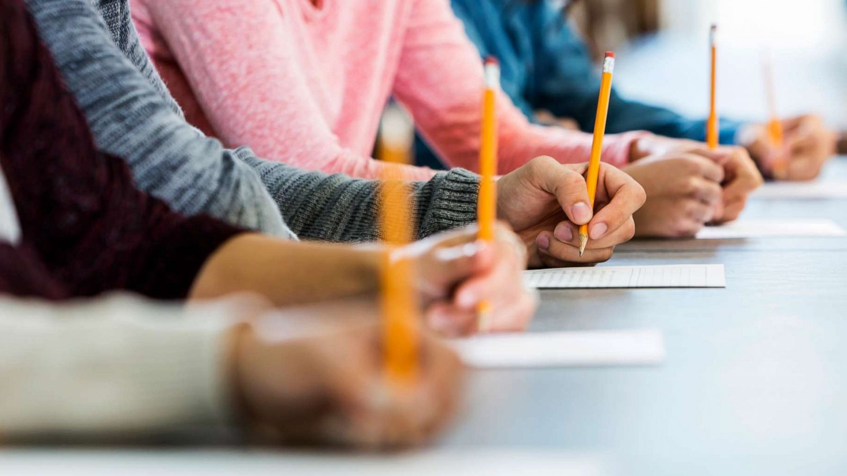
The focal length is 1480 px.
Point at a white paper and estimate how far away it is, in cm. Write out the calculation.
Location: (561, 349)
Opposite edges: (457, 350), (663, 347)
Size in pixels = √((663 - 457)² + (350 - 347)²) = 206 px
Physical size ≈ 15.1 cm
Depth = focal length · physical size / size in pixels = 1480 · 15.1 / 206 = 108.5 cm
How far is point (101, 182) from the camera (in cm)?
109.3
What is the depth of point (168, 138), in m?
1.144
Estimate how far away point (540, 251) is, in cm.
151.3
